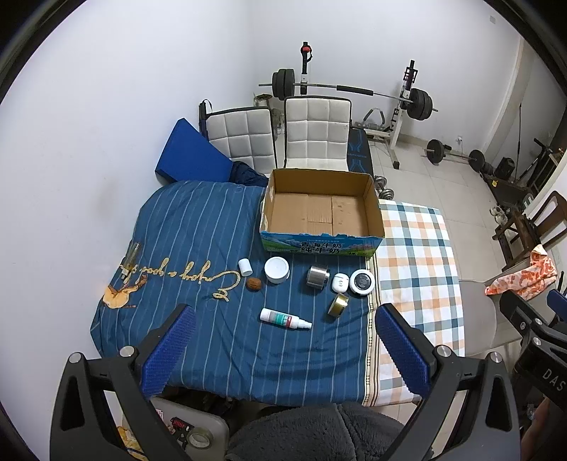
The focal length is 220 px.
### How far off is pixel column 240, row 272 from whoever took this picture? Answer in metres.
Roughly 0.611 metres.

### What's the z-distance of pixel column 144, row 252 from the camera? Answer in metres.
Roughly 0.626 metres.

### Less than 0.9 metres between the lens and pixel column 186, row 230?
Yep.

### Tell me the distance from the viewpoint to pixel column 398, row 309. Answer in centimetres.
Roughly 53.3 centimetres.

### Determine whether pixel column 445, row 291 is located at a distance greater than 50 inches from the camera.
Nope.

